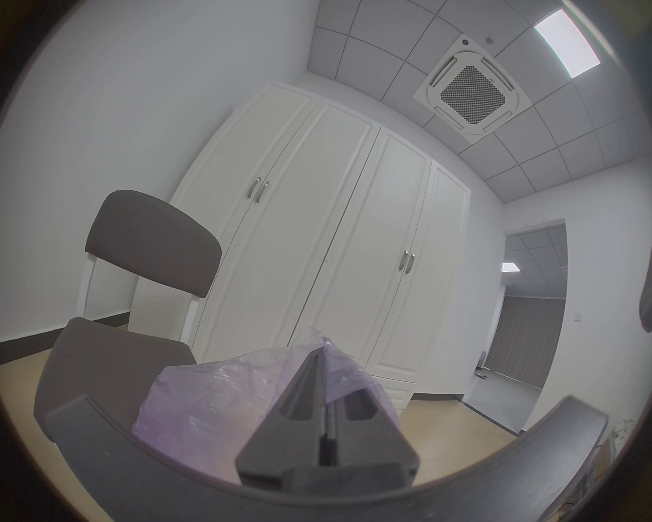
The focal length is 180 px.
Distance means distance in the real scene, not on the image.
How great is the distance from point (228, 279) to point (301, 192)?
49.9cm

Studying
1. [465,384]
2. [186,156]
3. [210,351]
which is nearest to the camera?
[210,351]

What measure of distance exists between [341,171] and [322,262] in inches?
18.16

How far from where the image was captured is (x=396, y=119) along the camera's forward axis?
5.147 feet

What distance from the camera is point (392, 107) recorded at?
1.562 metres

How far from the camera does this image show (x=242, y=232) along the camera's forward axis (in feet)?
2.322

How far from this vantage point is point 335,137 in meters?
0.820

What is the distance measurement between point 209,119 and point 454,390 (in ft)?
11.417

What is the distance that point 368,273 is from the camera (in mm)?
808

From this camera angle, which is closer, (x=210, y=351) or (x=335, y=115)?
(x=210, y=351)

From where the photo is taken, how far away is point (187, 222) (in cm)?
41.5

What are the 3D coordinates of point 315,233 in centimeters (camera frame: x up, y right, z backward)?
(12.5, -4.6, -76.9)

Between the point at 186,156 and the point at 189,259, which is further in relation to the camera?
the point at 186,156

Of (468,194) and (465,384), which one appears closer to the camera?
(468,194)

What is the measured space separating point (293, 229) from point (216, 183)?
1.416ft

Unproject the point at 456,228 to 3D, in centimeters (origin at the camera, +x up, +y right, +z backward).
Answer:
(21.1, 82.7, -94.5)

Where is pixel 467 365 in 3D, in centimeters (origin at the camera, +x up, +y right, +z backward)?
(-128.1, 175.3, -160.2)

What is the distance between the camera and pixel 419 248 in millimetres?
874

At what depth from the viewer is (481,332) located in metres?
1.668

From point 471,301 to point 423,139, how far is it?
1960mm

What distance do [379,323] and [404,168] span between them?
861 millimetres

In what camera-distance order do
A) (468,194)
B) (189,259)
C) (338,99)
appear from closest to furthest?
1. (189,259)
2. (468,194)
3. (338,99)

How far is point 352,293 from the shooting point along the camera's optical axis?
0.787 m
